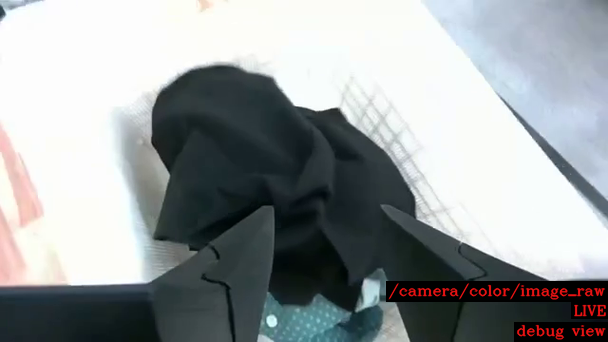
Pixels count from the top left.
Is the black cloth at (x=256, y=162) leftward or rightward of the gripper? Left
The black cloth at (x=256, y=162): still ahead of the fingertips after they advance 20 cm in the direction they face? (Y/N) N
